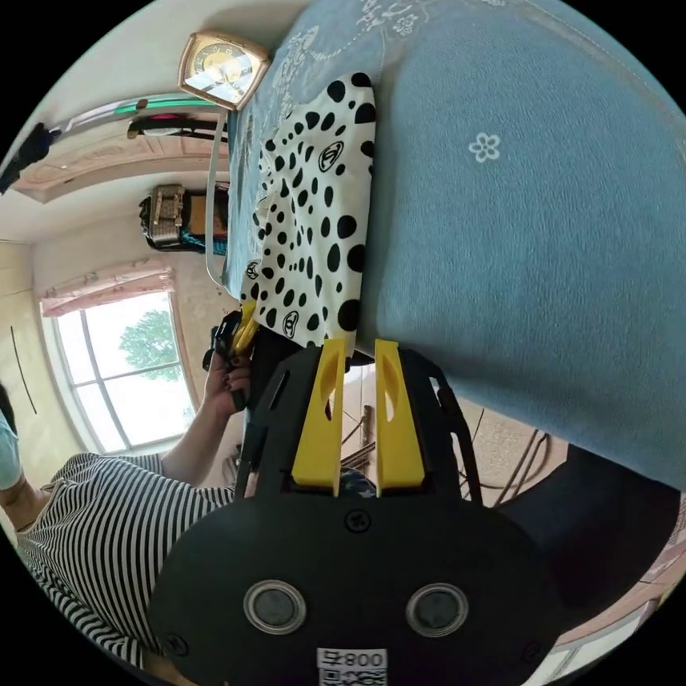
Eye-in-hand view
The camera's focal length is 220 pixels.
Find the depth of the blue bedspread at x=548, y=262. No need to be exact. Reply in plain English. Estimated at 9 centimeters.
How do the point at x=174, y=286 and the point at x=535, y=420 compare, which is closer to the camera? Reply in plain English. The point at x=535, y=420, I think.
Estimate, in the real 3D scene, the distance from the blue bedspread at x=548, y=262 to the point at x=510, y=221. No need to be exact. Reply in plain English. Somewhere around 3 centimeters.
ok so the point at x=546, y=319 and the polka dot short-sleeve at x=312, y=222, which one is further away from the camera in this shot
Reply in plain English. Probably the polka dot short-sleeve at x=312, y=222.
